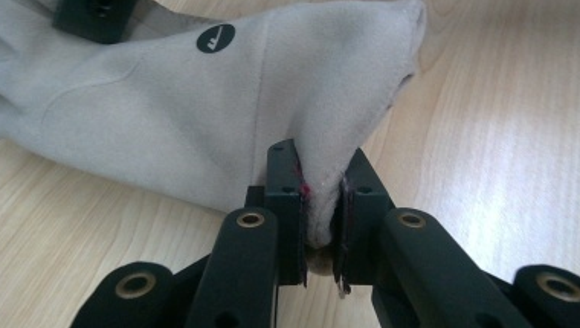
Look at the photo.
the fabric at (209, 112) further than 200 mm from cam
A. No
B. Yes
A
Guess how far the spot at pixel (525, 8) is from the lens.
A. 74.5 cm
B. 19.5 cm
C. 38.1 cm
B
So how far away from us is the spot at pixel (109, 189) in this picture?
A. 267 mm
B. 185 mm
B
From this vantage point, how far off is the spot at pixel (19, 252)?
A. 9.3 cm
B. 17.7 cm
B
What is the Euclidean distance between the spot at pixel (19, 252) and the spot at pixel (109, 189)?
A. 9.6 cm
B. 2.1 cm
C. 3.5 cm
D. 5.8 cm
D
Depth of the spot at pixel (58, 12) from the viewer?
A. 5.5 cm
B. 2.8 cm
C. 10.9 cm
C
